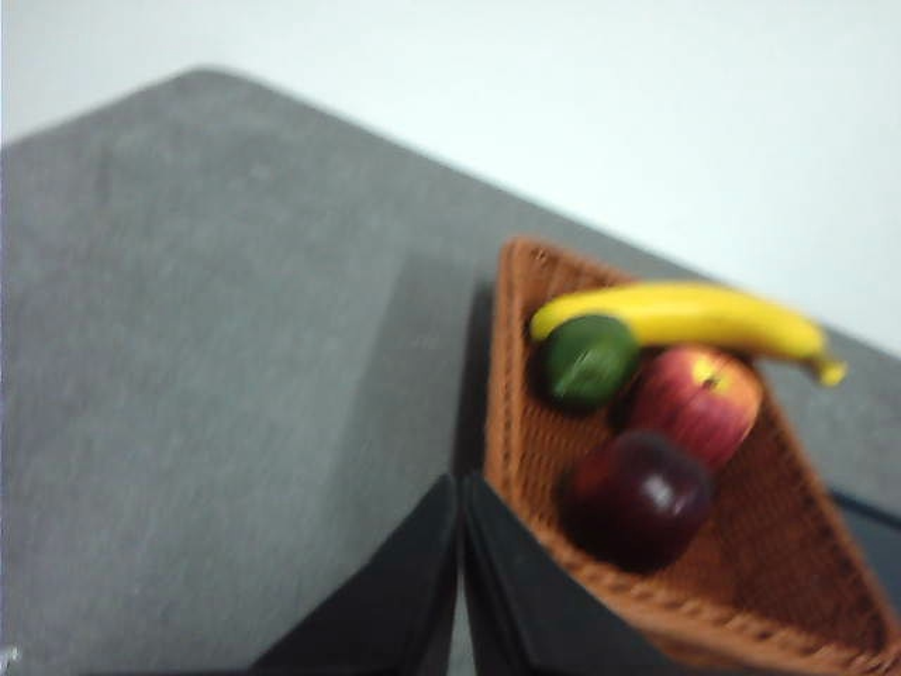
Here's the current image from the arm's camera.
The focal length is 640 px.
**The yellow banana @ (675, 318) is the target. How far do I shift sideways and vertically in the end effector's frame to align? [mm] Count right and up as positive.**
143, -68

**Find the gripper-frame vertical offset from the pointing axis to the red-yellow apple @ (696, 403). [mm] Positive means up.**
-85

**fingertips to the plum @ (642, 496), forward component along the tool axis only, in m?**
0.138

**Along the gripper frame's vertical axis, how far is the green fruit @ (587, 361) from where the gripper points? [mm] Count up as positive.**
-72

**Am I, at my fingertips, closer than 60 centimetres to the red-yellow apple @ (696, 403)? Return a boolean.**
True

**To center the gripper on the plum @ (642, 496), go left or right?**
right

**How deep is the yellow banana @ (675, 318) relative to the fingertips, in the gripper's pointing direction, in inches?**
12.0

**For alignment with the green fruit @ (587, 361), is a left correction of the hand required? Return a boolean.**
False

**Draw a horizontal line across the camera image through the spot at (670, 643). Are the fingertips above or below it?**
Above

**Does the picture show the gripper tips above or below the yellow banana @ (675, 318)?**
Below

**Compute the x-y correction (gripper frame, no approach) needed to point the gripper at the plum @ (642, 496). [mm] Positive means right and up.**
80, -95

